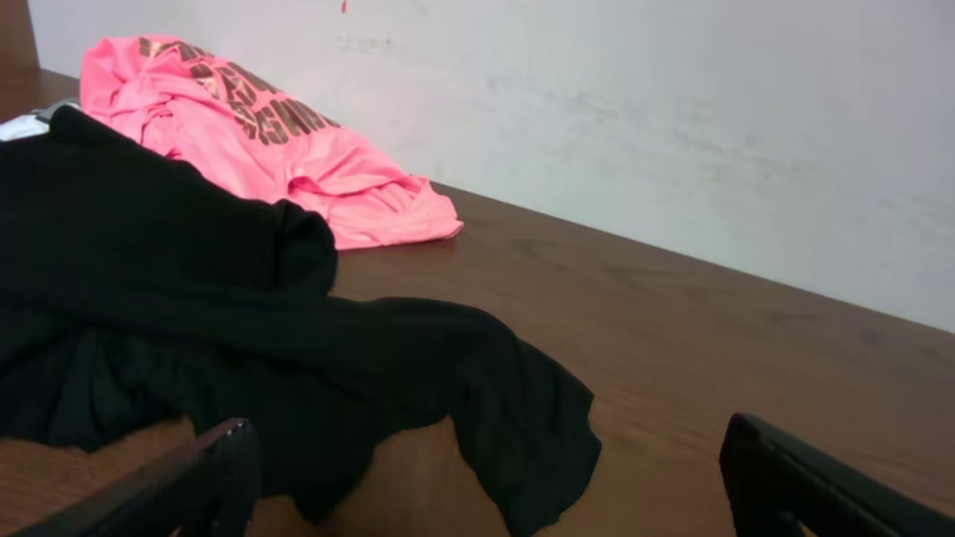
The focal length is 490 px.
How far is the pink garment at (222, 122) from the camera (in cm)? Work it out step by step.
Real span ≈ 39.6 cm
Edge pixels: (88, 50), (438, 238)
Span in the image = √((438 − 88)² + (238 − 50)²) = 397 px
Depth = focal length × real span / span in the image = 490 × 39.6 / 397 = 48.9 cm
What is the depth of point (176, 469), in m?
0.075
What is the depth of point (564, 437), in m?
0.309
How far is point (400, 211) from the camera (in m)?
0.496
